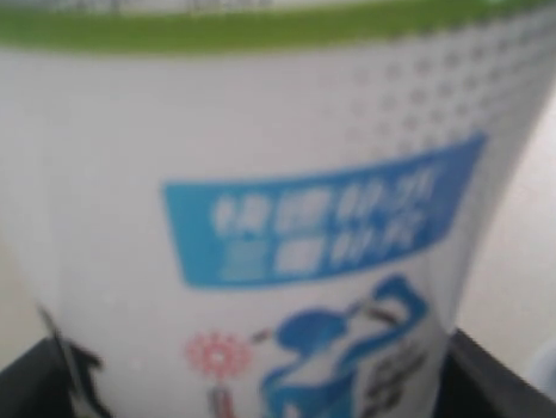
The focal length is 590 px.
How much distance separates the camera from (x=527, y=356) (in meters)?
0.169

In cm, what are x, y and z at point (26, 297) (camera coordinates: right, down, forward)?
(-9.9, 3.5, 23.1)

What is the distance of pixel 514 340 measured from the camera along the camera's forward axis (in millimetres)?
174

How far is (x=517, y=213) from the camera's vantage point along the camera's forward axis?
0.212 metres

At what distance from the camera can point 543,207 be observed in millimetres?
212

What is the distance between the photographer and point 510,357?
17.0cm

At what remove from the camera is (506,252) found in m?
0.200

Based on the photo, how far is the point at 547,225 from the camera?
206 millimetres

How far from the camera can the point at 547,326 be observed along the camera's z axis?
0.575 ft

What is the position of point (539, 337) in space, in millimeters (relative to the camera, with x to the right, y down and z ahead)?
(75, 37, 173)

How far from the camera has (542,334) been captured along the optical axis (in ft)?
0.569
